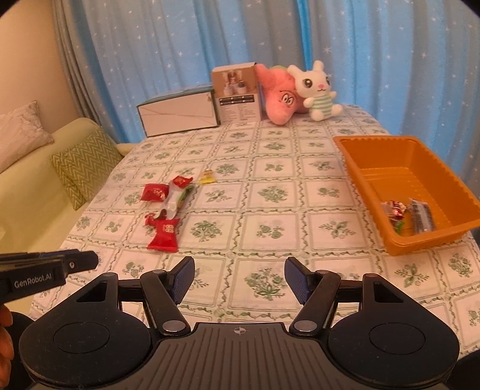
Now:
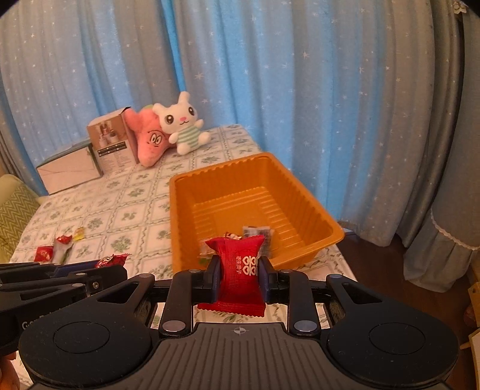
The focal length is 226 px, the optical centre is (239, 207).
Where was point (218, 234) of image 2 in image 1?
[384, 200]
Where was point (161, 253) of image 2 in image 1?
[329, 209]
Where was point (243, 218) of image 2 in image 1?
[399, 191]
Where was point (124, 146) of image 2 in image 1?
[252, 100]
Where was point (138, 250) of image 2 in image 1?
[298, 202]
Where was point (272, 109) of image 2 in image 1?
[387, 99]
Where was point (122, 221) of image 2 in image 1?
[266, 172]
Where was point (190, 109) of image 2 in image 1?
[327, 78]
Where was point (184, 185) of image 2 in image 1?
[349, 147]
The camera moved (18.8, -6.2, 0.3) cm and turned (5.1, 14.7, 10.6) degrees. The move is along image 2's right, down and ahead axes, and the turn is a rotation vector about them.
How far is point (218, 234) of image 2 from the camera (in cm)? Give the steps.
Match in image 1: (384, 200)
Lens distortion: too large to triangulate
Depth ~ 38.5 cm
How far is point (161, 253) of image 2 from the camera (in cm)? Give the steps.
Match in image 1: (329, 209)
Lens distortion: too large to triangulate
Depth ~ 36.5 cm
